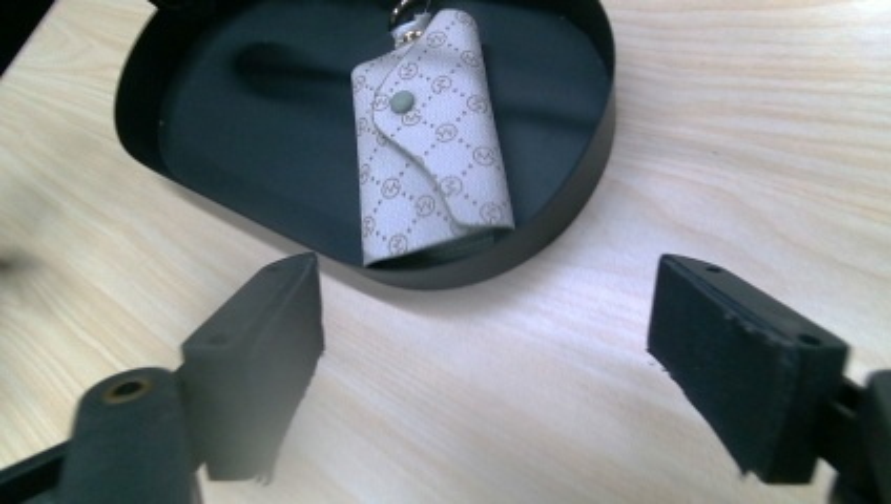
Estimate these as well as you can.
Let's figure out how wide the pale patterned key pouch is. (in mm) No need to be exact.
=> The pale patterned key pouch: about 60mm.
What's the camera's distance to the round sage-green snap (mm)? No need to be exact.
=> 187mm from the camera.
